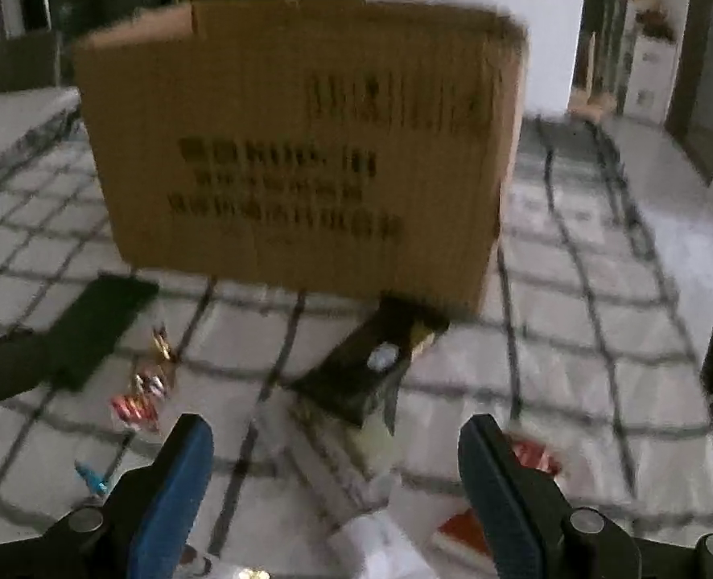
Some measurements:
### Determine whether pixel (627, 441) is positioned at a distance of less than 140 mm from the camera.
no

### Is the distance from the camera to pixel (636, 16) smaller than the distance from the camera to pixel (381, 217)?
no

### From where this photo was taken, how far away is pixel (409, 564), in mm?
I'd say 158 mm.

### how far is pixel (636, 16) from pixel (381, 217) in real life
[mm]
Just about 3748 mm.

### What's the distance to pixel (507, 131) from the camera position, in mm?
It's roughly 200 mm from the lens.

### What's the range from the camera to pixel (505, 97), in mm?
Maybe 190 mm.

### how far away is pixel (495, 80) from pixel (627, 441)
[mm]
Straight line: 174 mm.

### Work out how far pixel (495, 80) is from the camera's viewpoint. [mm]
About 185 mm from the camera.

